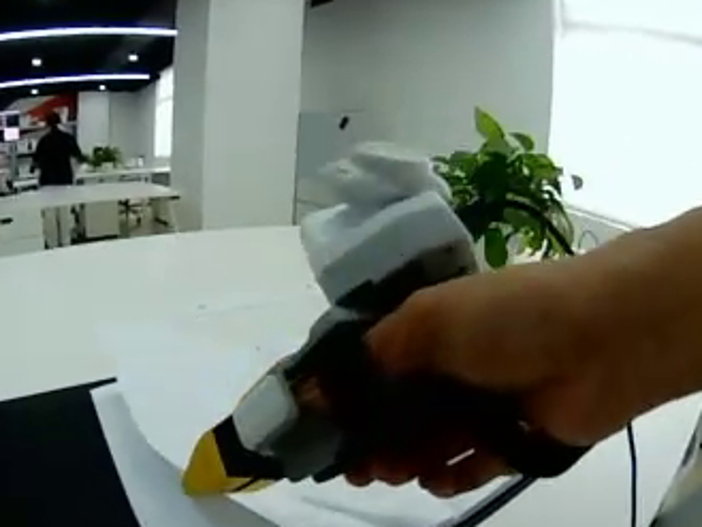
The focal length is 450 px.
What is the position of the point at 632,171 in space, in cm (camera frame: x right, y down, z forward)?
(158.7, -59.2, 214.0)

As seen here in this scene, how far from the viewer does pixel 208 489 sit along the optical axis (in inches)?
7.79

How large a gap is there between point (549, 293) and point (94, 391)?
0.404m

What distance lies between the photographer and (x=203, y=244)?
104.7 centimetres

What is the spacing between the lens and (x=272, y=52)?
292.3cm

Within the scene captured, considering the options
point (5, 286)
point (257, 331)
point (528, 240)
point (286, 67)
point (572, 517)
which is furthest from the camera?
point (286, 67)

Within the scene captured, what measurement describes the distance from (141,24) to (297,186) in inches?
110.30

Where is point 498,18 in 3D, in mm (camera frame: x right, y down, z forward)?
(1049, -1702, 2629)

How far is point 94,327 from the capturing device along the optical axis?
1.707ft

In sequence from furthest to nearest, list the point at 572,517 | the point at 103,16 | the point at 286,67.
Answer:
the point at 103,16 > the point at 286,67 > the point at 572,517

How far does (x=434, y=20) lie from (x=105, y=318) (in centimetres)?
329.1

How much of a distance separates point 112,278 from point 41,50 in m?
6.132

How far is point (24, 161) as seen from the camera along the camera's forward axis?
12.512ft

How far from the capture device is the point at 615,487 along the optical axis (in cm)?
32.0

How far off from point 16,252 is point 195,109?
1.519m

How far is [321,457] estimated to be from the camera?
0.182 m

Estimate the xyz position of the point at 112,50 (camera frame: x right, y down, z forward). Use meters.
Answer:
(-3.236, -3.340, 5.417)

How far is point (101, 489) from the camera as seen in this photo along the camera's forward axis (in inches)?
9.82

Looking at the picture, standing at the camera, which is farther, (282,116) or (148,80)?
(148,80)

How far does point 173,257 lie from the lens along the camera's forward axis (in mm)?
903

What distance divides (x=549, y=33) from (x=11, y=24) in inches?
193.60

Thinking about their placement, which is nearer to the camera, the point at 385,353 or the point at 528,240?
the point at 385,353

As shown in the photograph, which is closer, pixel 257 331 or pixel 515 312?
pixel 515 312
